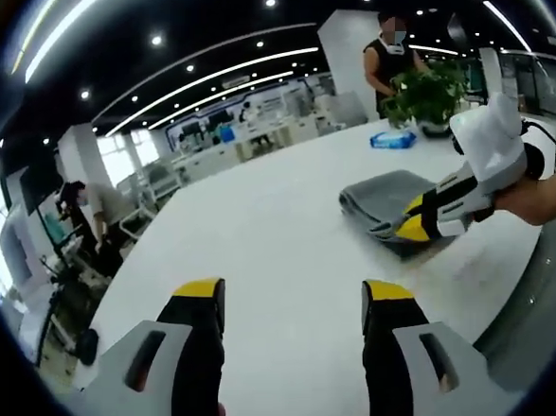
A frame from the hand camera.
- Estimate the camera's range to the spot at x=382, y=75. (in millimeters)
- It's roughly 1164 mm from the lens.
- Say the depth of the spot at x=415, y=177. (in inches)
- 12.4 in from the camera.
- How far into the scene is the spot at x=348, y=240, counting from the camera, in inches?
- That's 12.3 in.
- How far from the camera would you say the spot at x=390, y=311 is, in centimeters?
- Estimated at 7.0 cm.
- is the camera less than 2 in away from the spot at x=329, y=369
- no
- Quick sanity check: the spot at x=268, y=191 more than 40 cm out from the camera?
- yes
